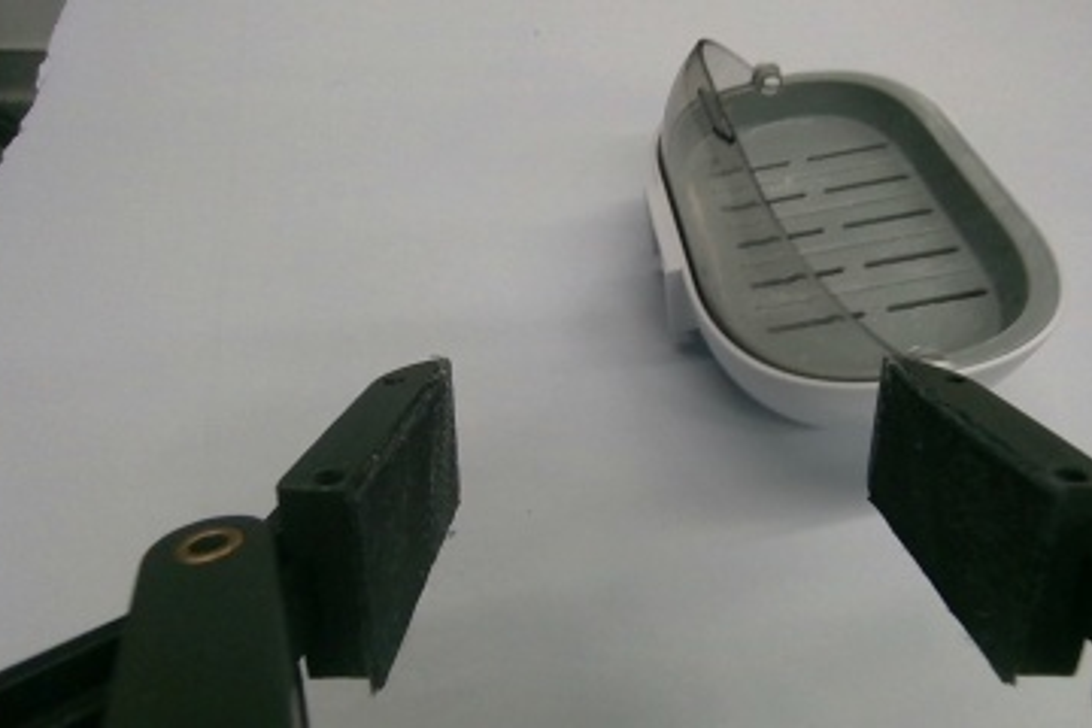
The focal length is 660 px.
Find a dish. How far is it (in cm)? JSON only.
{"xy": [869, 247], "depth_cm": 18.4}
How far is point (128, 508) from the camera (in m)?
0.147
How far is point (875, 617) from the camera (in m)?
0.152
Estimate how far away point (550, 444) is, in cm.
17.1
